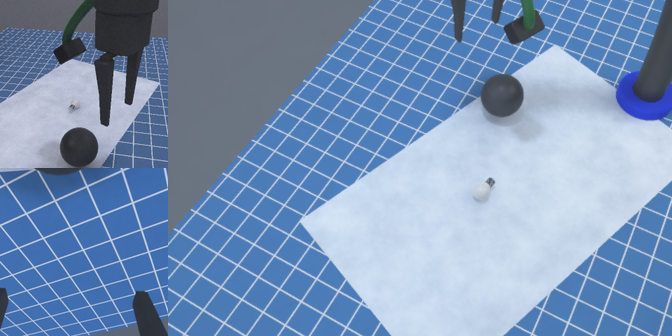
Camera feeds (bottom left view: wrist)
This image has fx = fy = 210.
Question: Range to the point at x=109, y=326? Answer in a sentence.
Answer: That's 0.350 m.

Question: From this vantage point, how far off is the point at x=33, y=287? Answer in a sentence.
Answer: The point at x=33, y=287 sits about 0.287 m away.

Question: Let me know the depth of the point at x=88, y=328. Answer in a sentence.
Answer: The camera is 0.354 m from the point at x=88, y=328.

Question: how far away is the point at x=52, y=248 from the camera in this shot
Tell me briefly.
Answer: Depth: 0.243 m.

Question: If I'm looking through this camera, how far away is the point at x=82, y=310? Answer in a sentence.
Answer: I'd estimate 0.321 m.

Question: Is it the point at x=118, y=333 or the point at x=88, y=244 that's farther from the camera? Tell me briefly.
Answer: Farther: the point at x=118, y=333

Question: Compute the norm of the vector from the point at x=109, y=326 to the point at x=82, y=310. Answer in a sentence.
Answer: The distance is about 0.065 m.

